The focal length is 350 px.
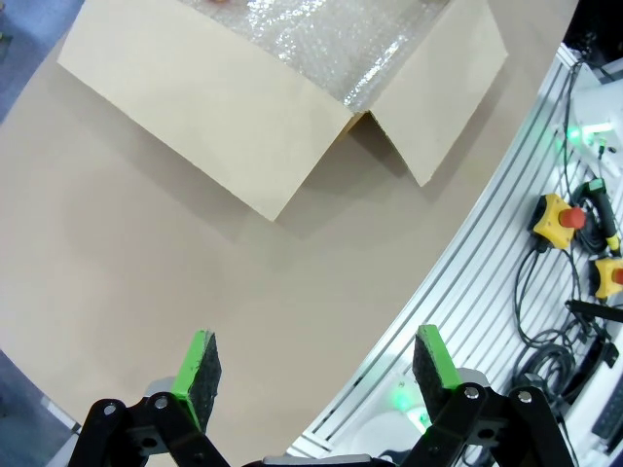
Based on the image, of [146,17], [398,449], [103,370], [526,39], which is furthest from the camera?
[398,449]

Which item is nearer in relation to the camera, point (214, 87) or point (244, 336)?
point (214, 87)

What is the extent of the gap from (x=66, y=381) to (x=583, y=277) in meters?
0.96

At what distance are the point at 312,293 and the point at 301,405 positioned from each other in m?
0.14

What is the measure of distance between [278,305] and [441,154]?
248mm

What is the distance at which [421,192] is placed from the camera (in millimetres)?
408

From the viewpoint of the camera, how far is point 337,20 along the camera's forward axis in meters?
0.38

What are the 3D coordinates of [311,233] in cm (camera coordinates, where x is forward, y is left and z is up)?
(39.5, -0.1, 0.6)

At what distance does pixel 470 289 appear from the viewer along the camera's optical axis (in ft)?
1.89

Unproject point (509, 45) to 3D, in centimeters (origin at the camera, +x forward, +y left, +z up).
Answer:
(41.8, -30.0, 29.3)

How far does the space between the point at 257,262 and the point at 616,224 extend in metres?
0.82

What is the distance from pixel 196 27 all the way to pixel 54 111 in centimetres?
23.9

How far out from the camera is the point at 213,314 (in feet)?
1.27

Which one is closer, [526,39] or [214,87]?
[214,87]

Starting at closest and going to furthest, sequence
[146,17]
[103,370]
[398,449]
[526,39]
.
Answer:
[146,17] → [103,370] → [526,39] → [398,449]

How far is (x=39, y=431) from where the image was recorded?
1062 millimetres

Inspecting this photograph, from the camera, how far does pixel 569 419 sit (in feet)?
1.85

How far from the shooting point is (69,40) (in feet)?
0.97

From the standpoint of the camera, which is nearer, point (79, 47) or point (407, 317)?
point (79, 47)

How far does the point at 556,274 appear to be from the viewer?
1.970 feet

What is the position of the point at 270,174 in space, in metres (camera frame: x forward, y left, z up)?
(0.323, 0.038, 0.060)

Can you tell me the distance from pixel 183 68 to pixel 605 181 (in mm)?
852

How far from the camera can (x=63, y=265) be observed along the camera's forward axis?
0.36 metres
